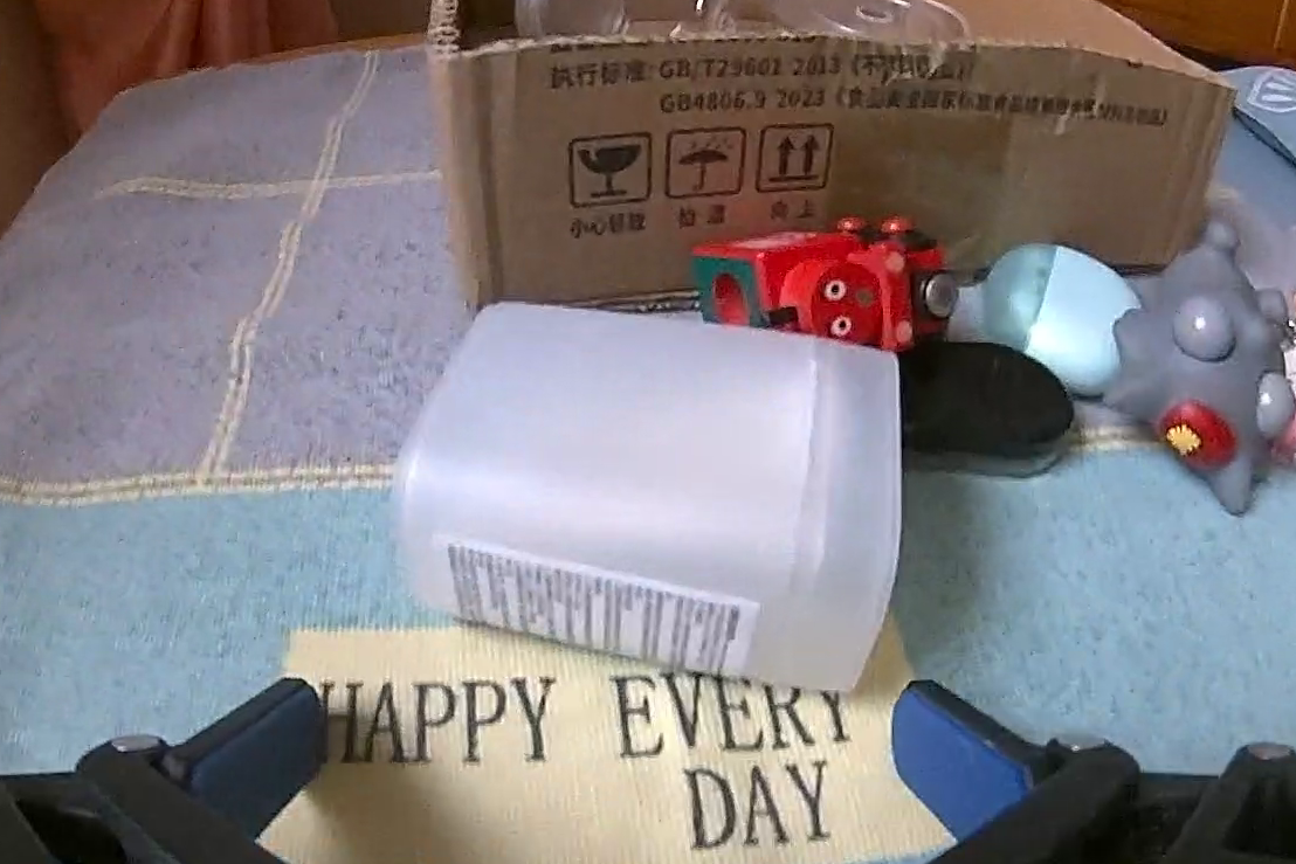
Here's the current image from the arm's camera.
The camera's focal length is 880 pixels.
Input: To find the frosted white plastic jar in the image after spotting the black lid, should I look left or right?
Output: Left
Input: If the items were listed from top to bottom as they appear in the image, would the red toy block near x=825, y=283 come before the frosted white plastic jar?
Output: Yes
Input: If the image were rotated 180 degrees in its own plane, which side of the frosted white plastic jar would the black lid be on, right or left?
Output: Left
